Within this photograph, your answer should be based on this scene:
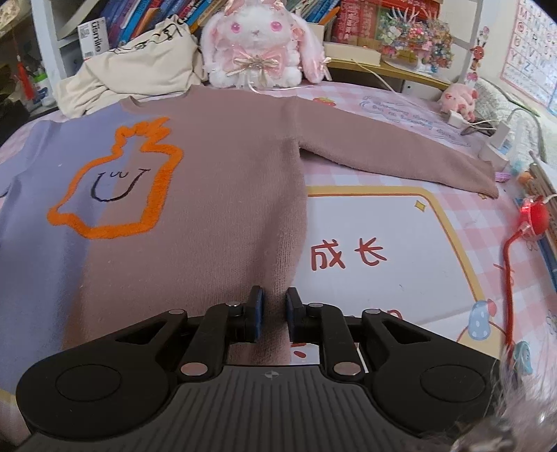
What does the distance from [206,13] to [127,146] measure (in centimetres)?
37.1

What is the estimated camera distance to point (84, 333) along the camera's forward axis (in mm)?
138

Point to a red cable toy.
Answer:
(532, 216)

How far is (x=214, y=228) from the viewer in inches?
7.91

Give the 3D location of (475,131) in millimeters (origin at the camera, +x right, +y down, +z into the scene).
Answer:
(414, -206, 375)

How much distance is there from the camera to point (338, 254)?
0.197m

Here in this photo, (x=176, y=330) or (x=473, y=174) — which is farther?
(x=473, y=174)

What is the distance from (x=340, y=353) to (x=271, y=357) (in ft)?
0.237

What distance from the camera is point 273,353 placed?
0.126m

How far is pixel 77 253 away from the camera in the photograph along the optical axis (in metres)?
0.178

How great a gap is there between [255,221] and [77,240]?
0.533 feet

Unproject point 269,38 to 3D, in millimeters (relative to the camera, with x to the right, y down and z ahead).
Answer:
(-1, -301, 319)

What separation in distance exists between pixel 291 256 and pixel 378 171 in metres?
0.156

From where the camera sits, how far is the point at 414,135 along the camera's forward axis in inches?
12.34

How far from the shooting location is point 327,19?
0.362m

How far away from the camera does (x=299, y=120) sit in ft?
1.012

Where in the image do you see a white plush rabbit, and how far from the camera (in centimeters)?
(257,45), 33.0 centimeters

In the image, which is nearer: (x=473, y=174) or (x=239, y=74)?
(x=473, y=174)

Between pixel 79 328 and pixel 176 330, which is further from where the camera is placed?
pixel 79 328
